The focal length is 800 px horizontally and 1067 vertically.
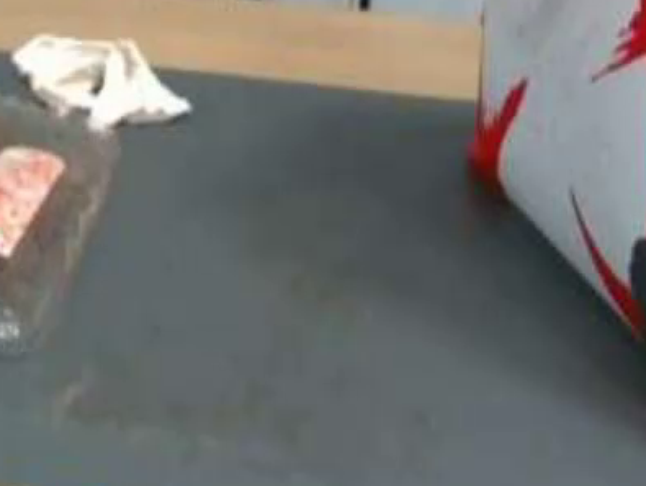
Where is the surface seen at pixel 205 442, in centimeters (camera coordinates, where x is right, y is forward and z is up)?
(-4.4, 29.0, -5.5)

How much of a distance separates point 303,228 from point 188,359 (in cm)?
12.2

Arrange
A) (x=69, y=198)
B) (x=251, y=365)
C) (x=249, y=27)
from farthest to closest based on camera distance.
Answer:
(x=249, y=27)
(x=69, y=198)
(x=251, y=365)

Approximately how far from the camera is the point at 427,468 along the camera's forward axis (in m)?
0.29

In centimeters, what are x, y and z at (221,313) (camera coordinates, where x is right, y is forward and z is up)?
(-4.7, 35.9, -2.4)

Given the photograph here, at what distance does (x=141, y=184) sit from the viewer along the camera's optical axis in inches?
17.75

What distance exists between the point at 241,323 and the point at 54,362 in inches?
3.29

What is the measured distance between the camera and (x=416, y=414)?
1.054ft

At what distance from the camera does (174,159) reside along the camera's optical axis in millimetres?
485

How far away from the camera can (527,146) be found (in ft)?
1.34

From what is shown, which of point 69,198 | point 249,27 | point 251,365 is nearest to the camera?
point 251,365

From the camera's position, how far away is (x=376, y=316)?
1.231 ft

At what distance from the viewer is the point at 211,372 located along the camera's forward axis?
325mm

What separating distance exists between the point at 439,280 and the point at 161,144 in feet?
0.64

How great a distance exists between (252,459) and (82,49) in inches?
13.52

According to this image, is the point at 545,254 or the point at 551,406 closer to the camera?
the point at 551,406

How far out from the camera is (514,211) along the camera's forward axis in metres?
0.48

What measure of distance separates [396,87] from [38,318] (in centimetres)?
39.7

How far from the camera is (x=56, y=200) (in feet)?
1.35

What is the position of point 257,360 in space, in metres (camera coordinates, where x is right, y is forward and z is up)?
(-0.028, 0.335, -0.037)

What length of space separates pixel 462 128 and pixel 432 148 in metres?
0.05

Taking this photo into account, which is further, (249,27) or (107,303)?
(249,27)

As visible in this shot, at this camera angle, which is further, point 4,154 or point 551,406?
point 4,154
